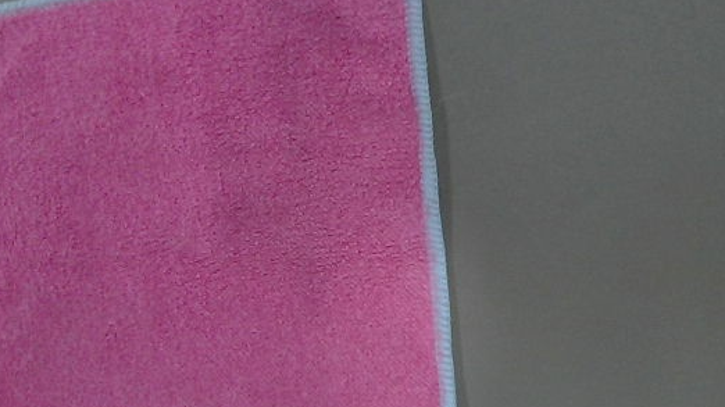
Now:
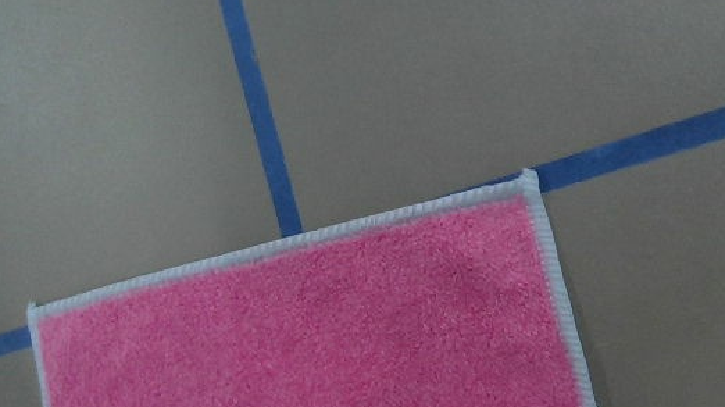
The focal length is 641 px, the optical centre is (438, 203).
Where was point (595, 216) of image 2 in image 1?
out of view
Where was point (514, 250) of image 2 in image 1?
[382, 3]
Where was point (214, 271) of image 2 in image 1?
out of view
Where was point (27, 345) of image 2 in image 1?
out of view
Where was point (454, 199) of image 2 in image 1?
out of view
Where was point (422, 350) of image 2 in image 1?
[286, 92]
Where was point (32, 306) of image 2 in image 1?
out of view
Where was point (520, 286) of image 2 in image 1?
[381, 38]
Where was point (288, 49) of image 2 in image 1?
out of view
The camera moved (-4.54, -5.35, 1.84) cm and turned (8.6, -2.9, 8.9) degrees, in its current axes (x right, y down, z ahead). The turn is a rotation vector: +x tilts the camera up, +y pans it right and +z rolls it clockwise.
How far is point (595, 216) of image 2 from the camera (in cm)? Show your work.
In image 1: out of view, so can't triangulate
Estimated depth ≈ 23.1 cm
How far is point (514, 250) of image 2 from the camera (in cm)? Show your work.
In image 1: (382, 3)
Lens distortion: small
With the camera's turn undone = (382, 3) rotated by (-8.6, 2.9, -8.9) degrees = (394, 113)
Parallax in y = 113 - 250 = -137 px
Pixels from centre = 113 - 203 = -90 px
Depth = (focal length × move down - pixels from centre × move ahead) / parallax = (641 × (-5.35) - (-90) × 1.84) / (-137) = (-3429.35 - (-165.6)) / (-137) = -3263.75 / (-137) = 23.8 cm
